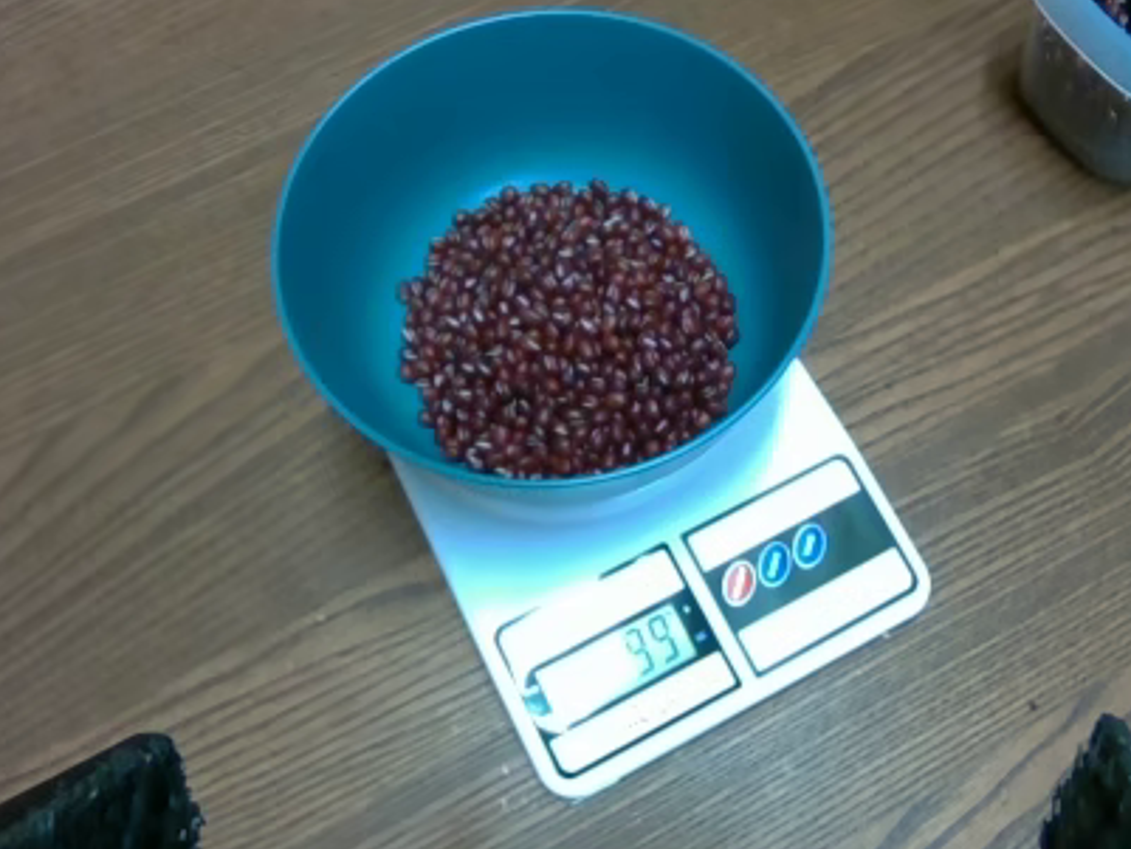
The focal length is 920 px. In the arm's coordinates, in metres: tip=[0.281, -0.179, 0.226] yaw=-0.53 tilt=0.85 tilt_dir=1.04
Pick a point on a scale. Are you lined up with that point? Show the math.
Scale: pixel (793, 565)
Where the gripper would land if lowered vertically: (633, 825)
Gap right in the image ≈ 0.056 m
Gap up in the image ≈ 0.087 m
Image right, in the arm's axes = (cos(yaw), sin(yaw)) = (cos(-0.53), sin(-0.53)) = (0.863, -0.506)
Image up, in the arm's axes = (-sin(yaw), cos(yaw)) = (0.506, 0.863)
Move = gap right · image right + gap up · image up = 0.056 · (0.863, -0.506) + 0.087 · (0.506, 0.863) = (0.092, 0.047) m
Goal = tip + move = (0.281, -0.179) + (0.092, 0.047) = (0.373, -0.132) m
Length of the move = √(0.092² + 0.047²) = 0.103 m
Lined up (within 0.02 m)? 0.103 ≥ 0.02, so no
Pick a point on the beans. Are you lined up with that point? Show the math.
Beans: pixel (571, 322)
Where the gripper would land if lowered vertically: (633, 825)
Gap right in the image ≈ -0.024 m
Gap up in the image ≈ 0.163 m
Image right, in the arm's axes = (cos(yaw), sin(yaw)) = (cos(-0.53), sin(-0.53)) = (0.863, -0.506)
Image up, in the arm's axes = (-sin(yaw), cos(yaw)) = (0.506, 0.863)
Move = gap right · image right + gap up · image up = -0.024 · (0.863, -0.506) + 0.163 · (0.506, 0.863) = (0.062, 0.153) m
Goal = tip + move = (0.281, -0.179) + (0.062, 0.153) = (0.343, -0.026) m
Length of the move = √(0.062² + 0.153²) = 0.165 m
Lined up (within 0.02 m)? 0.165 ≥ 0.02, so no
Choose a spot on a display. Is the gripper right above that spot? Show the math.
Display: pixel (638, 647)
Where the gripper would land if lowered vertically: (633, 825)
Gap right in the image ≈ 0.001 m
Gap up in the image ≈ 0.057 m
Image right, in the arm's axes = (cos(yaw), sin(yaw)) = (cos(-0.53), sin(-0.53)) = (0.863, -0.506)
Image up, in the arm's axes = (-sin(yaw), cos(yaw)) = (0.506, 0.863)
Move = gap right · image right + gap up · image up = 0.001 · (0.863, -0.506) + 0.057 · (0.506, 0.863) = (0.030, 0.049) m
Goal = tip + move = (0.281, -0.179) + (0.030, 0.049) = (0.311, -0.130) m
Length of the move = √(0.030² + 0.049²) = 0.057 m
Lined up (within 0.02 m)? 0.057 ≥ 0.02, so no
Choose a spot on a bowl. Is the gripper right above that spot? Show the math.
Bowl: pixel (345, 210)
Where the gripper would land if lowered vertically: (633, 825)
Gap right in the image ≈ -0.099 m
Gap up in the image ≈ 0.190 m
Image right, in the arm's axes = (cos(yaw), sin(yaw)) = (cos(-0.53), sin(-0.53)) = (0.863, -0.506)
Image up, in the arm's axes = (-sin(yaw), cos(yaw)) = (0.506, 0.863)
Move = gap right · image right + gap up · image up = -0.099 · (0.863, -0.506) + 0.190 · (0.506, 0.863) = (0.011, 0.214) m
Goal = tip + move = (0.281, -0.179) + (0.011, 0.214) = (0.292, 0.035) m
Length of the move = √(0.011² + 0.214²) = 0.214 m
Lined up (within 0.02 m)? 0.214 ≥ 0.02, so no
